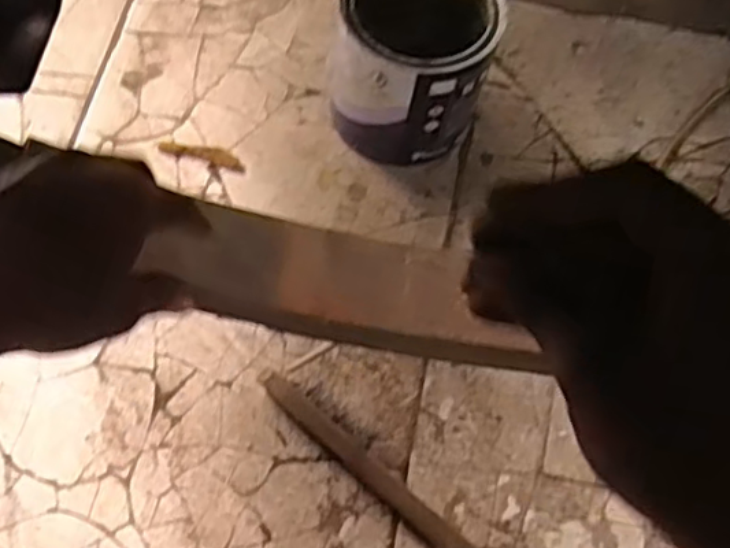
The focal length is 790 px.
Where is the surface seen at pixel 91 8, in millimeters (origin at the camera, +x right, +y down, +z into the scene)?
(-309, -299, 883)

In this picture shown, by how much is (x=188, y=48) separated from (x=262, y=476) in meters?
0.47

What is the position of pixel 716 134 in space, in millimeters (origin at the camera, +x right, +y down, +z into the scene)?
(361, -142, 860)

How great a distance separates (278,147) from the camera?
0.82 m

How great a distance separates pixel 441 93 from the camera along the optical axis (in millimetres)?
725

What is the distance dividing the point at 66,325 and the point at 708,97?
30.46 inches

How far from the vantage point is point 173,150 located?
809mm

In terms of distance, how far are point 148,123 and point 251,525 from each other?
1.399 feet

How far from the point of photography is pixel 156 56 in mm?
863

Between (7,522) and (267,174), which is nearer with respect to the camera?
(7,522)

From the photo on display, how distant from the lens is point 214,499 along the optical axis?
2.215 ft

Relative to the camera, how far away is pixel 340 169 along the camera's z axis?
2.696ft

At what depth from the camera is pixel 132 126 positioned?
821 millimetres

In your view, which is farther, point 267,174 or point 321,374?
point 267,174

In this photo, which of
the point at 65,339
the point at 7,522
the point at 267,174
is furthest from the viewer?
the point at 267,174

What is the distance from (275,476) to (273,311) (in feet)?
0.86

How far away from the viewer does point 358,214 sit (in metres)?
0.81

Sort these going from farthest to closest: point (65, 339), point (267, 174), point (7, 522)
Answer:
point (267, 174) → point (7, 522) → point (65, 339)

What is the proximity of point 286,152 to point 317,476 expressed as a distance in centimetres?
33.4

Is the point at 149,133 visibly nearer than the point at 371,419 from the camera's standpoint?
No

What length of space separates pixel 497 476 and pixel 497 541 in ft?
0.18

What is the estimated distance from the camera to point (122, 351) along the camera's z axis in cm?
72.3

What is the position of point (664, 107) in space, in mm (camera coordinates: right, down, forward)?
(311, -173, 865)
